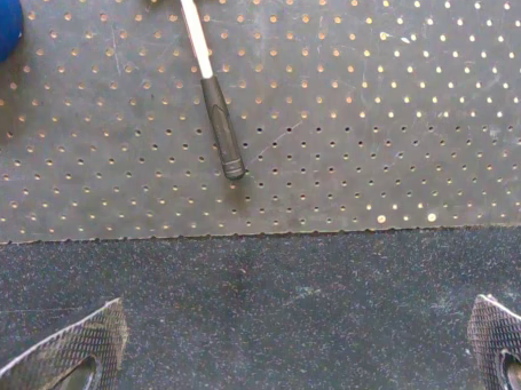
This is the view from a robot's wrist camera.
The black handle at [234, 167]: left or right of the hand? Answer in a sentence.
Aligning the TCP with the black handle requires a shift to the left.

Determine the left-right offset of the pegboard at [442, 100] from the fingertips. Answer in a sentence.
The lateral shift required before the jaws line up with the pegboard is 12.0 centimetres to the right.

How much does the wrist need to advance for the fingertips to be even with the black handle? Answer in a sentence.
The approach-axis offset between the TCP and the black handle is 21.1 centimetres.

